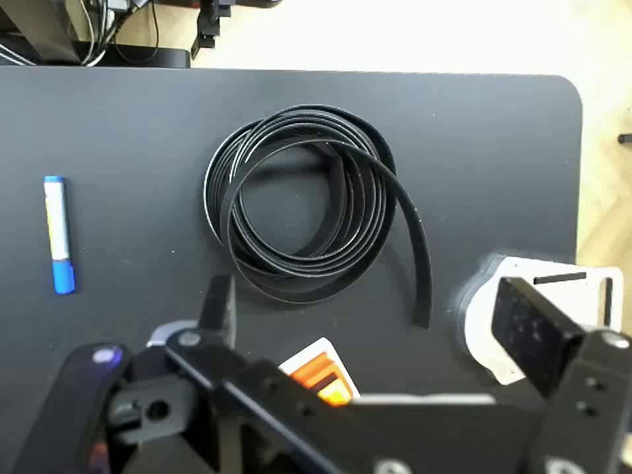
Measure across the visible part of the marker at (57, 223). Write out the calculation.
True span ≈ 12.8 cm
Edges: (53, 176), (65, 293)
Span in pixels = √((65 - 53)² + (293 - 176)²) = 118 px
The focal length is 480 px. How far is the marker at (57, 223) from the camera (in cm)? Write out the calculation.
Distance = focal length × true span / span in pixels = 480 × 12.8 / 118 = 52.1 cm
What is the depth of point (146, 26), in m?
1.294
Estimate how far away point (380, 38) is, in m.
1.507
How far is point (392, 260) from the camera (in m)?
0.653
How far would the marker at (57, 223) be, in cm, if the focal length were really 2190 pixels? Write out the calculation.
Distance = focal length × true span / span in pixels = 2190 × 12.8 / 118 = 237.6 cm
